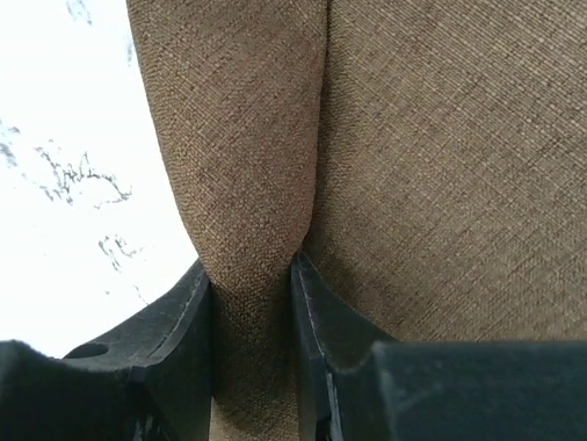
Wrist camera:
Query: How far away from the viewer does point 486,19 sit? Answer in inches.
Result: 4.3
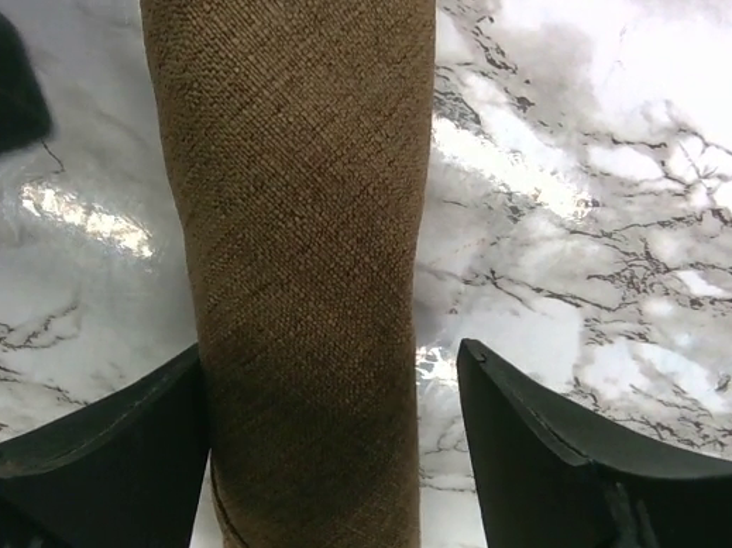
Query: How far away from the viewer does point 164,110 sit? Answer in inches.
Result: 4.2
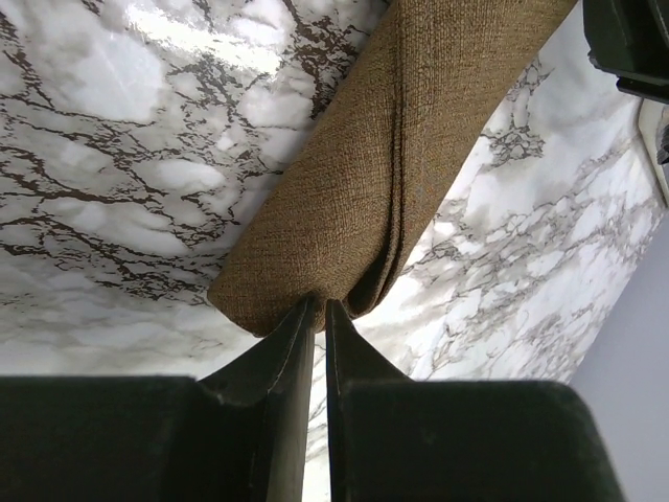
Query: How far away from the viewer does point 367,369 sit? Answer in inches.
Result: 3.3
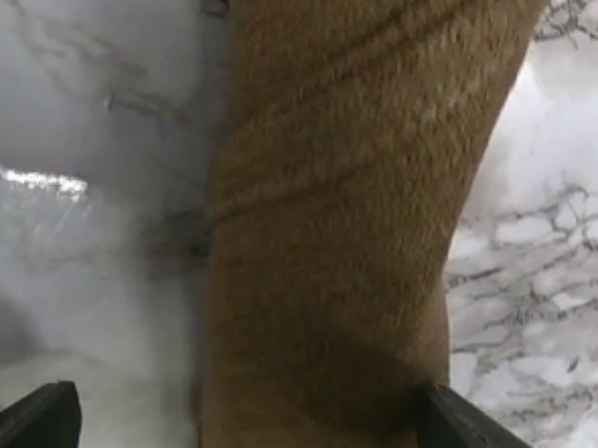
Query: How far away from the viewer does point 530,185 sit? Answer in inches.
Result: 8.6
